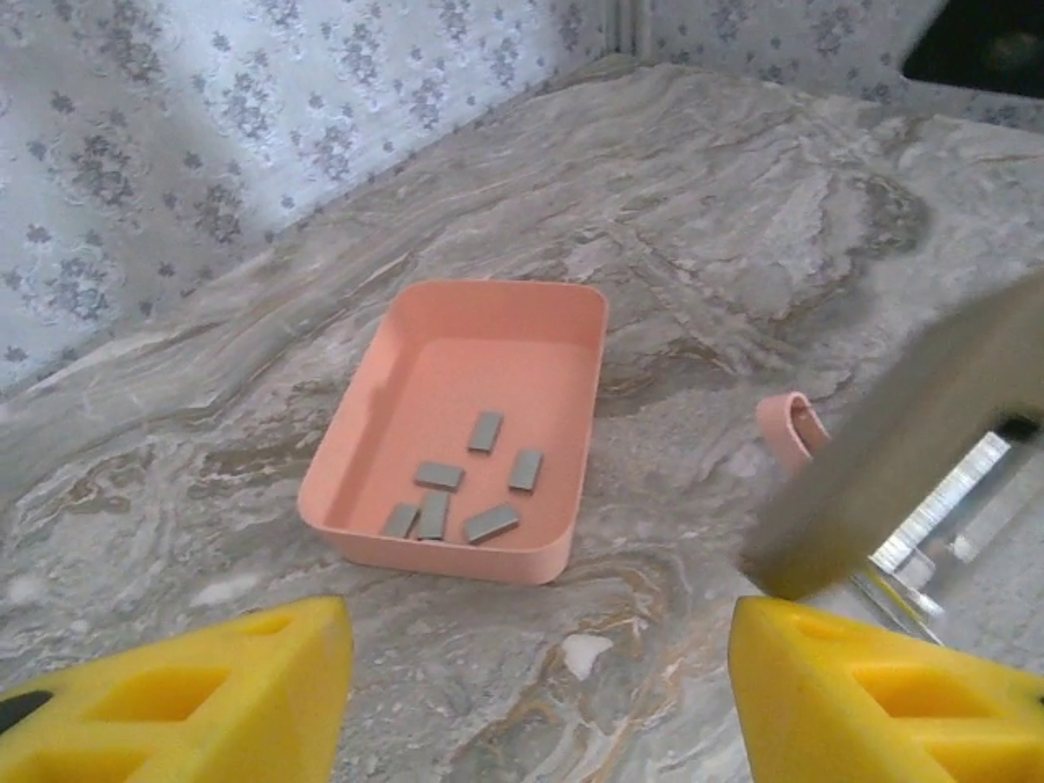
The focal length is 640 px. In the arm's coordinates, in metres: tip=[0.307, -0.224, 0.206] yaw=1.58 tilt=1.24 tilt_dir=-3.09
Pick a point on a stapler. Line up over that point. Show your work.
Stapler: pixel (898, 449)
Going straight down, the gripper lands: below the picture
Error right in the picture ≈ 0.048 m
Error up in the picture ≈ 0.011 m
Picture right, in the arm's axes = (cos(yaw), sin(yaw)) = (cos(1.58), sin(1.58)) = (-0.009, 1.000)
Picture up, in the arm's axes = (-sin(yaw), cos(yaw)) = (-1.000, -0.009)
Move = error right * picture right + error up * picture up = 0.048 * (-0.009, 1.000) + 0.011 * (-1.000, -0.009) = (-0.011, 0.048) m
Goal = tip + move = (0.307, -0.224) + (-0.011, 0.048) = (0.296, -0.176) m
Length of the move = sqrt((-0.011)^2 + 0.048^2) = 0.049 m
Lined up before the move (within 0.02 m)? 0.049 >= 0.02, so no
